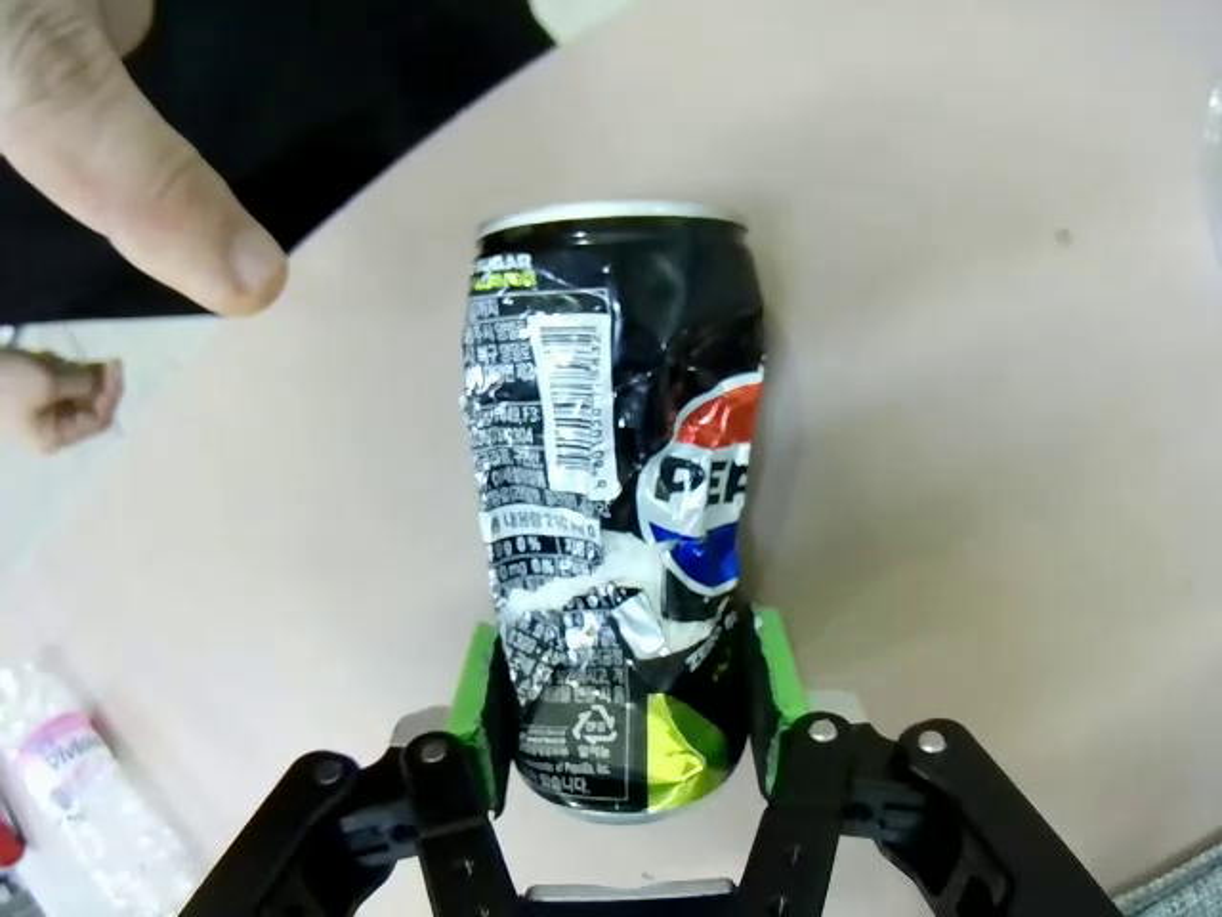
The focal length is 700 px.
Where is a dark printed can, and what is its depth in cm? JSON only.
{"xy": [613, 339], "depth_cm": 10.8}
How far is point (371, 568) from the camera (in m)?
0.188
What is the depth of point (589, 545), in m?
0.121
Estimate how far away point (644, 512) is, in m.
0.120
